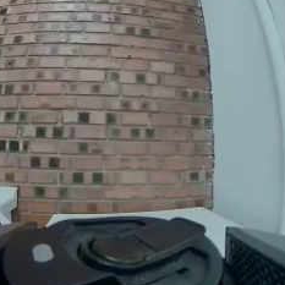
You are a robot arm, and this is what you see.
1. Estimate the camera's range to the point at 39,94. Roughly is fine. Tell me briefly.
About 68 centimeters.
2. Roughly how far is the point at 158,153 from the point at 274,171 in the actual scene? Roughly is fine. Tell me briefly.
It comes to 43 centimeters.
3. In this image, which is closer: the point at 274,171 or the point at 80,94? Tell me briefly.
I'd say the point at 274,171.
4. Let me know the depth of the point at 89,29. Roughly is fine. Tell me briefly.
The camera is 73 centimeters from the point at 89,29.
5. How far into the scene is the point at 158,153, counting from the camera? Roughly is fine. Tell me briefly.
Somewhere near 76 centimeters.
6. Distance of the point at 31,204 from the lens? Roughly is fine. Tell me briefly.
Around 65 centimeters.
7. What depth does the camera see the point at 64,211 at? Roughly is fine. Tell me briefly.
68 centimeters or so.
